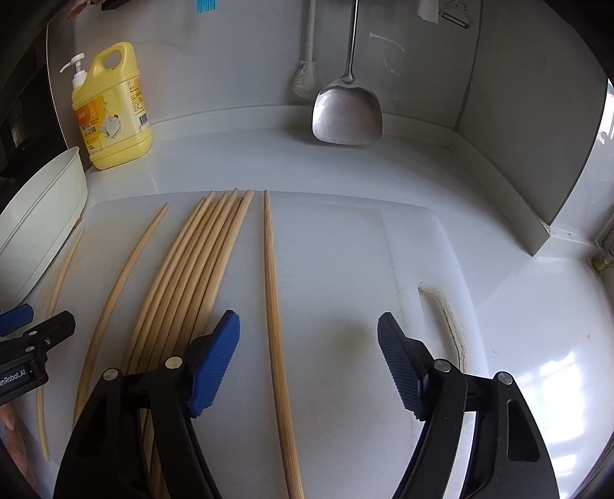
the spot at (482, 143) camera range: 26.6 centimeters
the spot at (367, 152) depth estimate: 28.9 centimeters
the spot at (118, 353) distance to camera: 10.3 centimeters
distant one of the spot at (293, 120), the spot at (283, 439): the spot at (293, 120)
less depth (the spot at (461, 88) vs the spot at (322, 452)): the spot at (322, 452)
